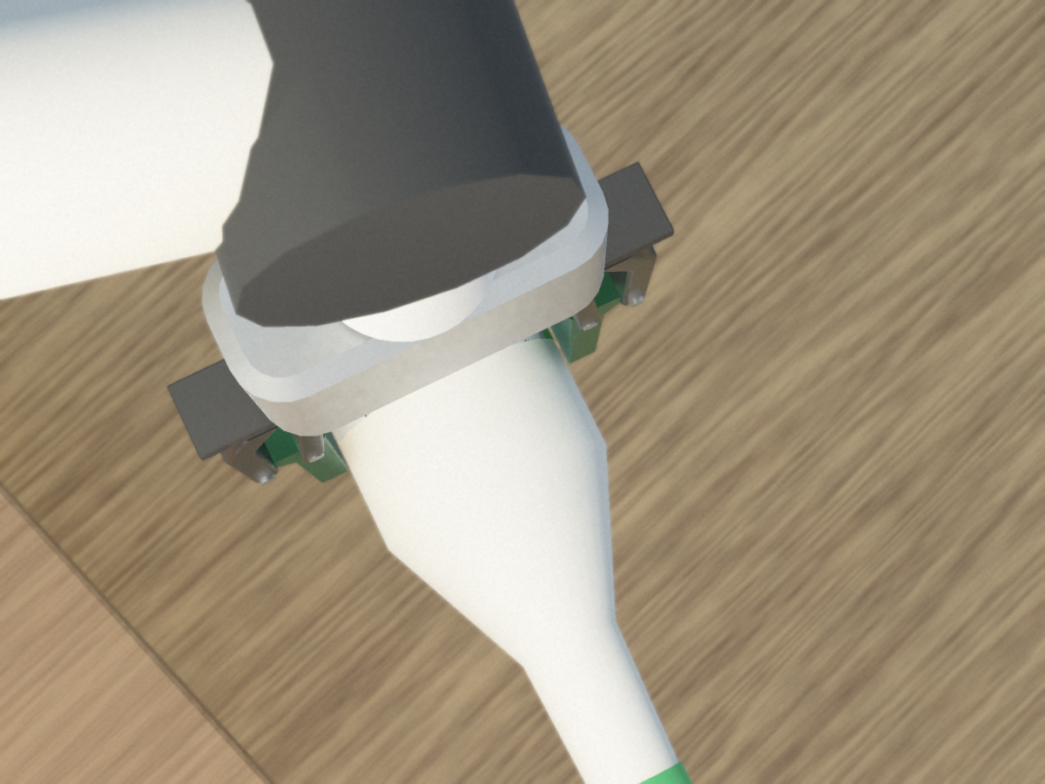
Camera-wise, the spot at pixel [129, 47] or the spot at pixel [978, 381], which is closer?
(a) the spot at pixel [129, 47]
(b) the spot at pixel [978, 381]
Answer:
a
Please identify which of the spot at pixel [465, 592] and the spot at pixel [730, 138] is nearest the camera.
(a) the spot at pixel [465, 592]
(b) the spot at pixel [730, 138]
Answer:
a
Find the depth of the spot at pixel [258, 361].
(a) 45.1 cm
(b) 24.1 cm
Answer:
a
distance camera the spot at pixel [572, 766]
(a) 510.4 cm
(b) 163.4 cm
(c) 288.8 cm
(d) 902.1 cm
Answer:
b
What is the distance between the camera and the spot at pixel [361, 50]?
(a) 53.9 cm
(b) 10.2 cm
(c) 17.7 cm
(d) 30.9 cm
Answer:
d
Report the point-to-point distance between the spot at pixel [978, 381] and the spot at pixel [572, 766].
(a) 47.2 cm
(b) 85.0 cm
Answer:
a
